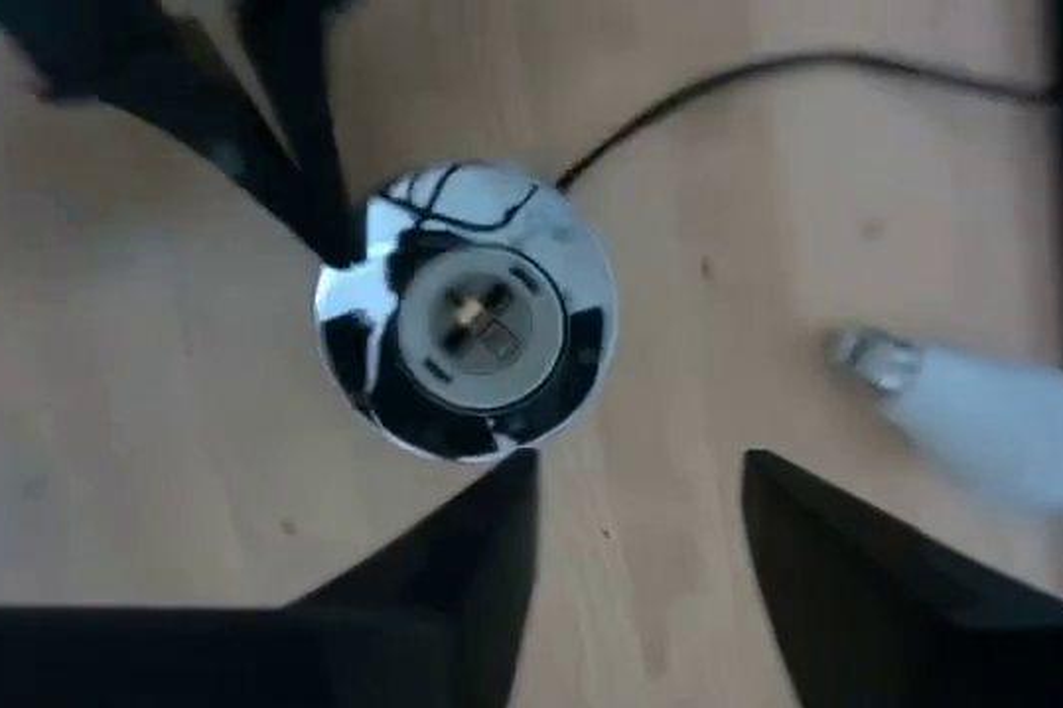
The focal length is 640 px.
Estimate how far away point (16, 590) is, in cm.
21.0
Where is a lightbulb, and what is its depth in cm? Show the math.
Pixel: (998, 426)
Edges: (962, 479), (992, 359)
Span in pixels = sqrt((992 - 962)^2 + (479 - 359)^2) = 124 px
True span ≈ 5.3 cm
Depth = focal length * true span / span in pixels = 640 * 5.3 / 124 = 27.4 cm
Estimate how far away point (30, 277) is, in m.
0.199
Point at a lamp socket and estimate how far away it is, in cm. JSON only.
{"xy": [466, 314], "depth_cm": 22.1}
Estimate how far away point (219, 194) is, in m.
0.207
